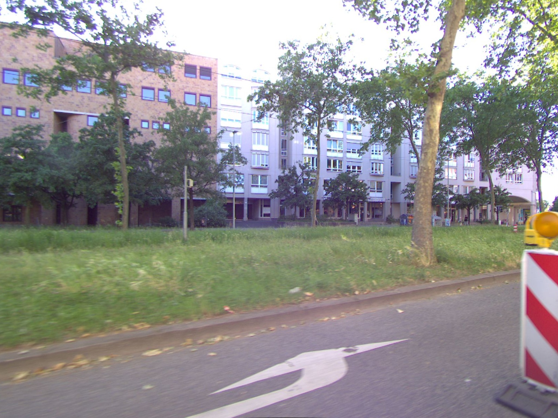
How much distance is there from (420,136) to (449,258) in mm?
3132

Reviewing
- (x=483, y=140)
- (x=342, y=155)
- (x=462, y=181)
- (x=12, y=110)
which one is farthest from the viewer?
(x=462, y=181)

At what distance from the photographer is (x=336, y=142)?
49445 millimetres

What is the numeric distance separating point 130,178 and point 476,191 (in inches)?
1854

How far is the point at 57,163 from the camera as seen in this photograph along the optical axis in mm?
25395

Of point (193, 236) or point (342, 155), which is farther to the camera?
point (342, 155)

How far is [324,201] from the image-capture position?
4420 cm

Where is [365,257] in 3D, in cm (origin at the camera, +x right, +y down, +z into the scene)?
(224, 120, 879)

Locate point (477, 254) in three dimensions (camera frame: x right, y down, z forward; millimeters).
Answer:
(5588, 1240, 9474)

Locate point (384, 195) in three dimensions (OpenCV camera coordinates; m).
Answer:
(16.08, -1.95, 51.95)

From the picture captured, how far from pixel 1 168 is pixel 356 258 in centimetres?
2726

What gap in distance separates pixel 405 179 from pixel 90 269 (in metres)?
52.9

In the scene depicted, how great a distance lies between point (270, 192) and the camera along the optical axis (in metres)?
41.7

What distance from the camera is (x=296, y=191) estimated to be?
42.0 metres

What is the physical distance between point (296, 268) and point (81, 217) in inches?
1524

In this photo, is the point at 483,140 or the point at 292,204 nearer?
the point at 483,140

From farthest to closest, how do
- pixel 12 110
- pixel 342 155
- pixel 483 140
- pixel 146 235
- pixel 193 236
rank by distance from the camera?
pixel 342 155
pixel 12 110
pixel 483 140
pixel 193 236
pixel 146 235

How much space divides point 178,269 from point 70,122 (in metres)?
41.1

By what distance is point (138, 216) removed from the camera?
4355 centimetres

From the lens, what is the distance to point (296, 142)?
1859 inches

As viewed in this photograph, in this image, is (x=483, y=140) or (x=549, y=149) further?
(x=549, y=149)

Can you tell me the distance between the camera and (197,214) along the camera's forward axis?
3832cm

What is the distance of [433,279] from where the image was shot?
6.75 metres
